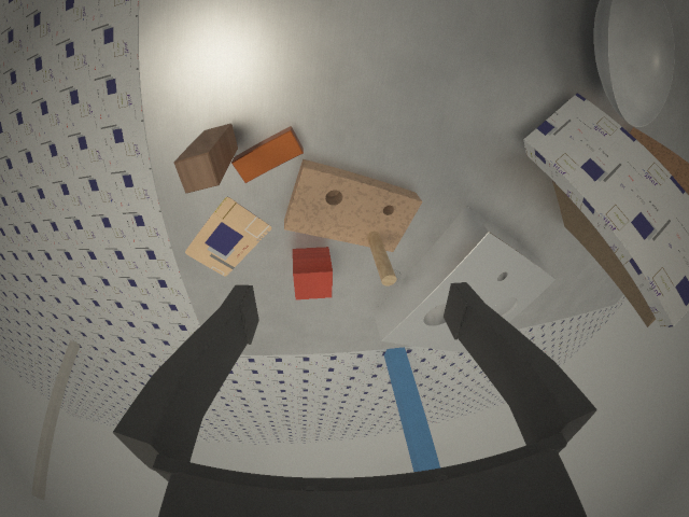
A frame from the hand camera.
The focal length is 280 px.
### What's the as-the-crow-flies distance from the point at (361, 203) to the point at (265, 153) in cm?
About 9.0 centimeters.

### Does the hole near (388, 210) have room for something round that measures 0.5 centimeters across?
Yes.

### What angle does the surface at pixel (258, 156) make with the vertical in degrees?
About 90°.

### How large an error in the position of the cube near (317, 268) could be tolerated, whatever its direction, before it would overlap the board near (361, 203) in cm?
About 2.2 centimeters.

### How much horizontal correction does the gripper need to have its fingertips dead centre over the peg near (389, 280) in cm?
About 5.6 centimeters.

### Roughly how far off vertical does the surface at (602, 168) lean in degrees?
About 18°.

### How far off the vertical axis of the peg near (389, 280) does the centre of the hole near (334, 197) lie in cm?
About 5.7 centimeters.

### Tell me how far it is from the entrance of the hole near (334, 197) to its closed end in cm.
About 1.6 centimeters.

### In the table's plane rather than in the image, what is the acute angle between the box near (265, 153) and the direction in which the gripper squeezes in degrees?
About 24°.

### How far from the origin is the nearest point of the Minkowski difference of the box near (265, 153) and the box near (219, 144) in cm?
About 0.5 centimeters.

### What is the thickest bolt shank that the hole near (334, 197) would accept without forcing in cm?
About 1.5 centimeters.

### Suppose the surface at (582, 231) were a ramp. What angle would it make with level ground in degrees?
About 90°.

